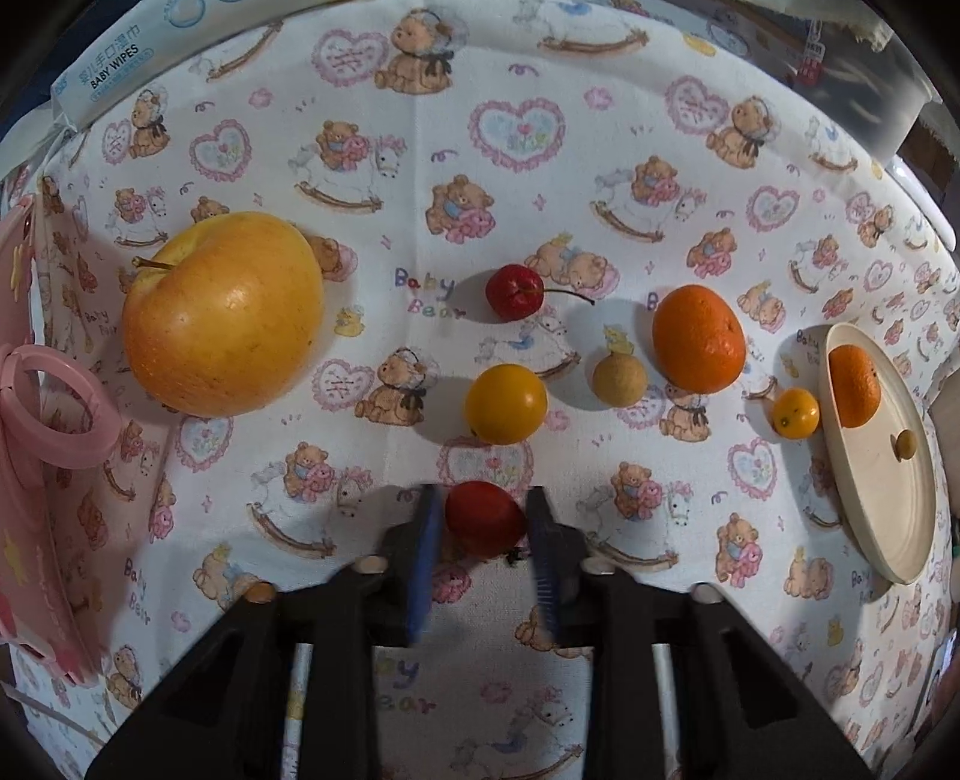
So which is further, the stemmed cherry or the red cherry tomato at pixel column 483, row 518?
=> stemmed cherry
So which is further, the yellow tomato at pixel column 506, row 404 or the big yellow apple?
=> yellow tomato
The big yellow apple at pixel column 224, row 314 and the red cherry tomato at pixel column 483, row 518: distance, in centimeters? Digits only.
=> 10.5
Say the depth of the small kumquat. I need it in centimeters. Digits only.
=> 13.5
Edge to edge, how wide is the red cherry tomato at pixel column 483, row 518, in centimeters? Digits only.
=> 2.2
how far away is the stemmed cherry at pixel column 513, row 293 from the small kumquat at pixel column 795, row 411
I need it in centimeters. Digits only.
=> 15.6
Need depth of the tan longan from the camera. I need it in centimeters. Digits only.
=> 14.1
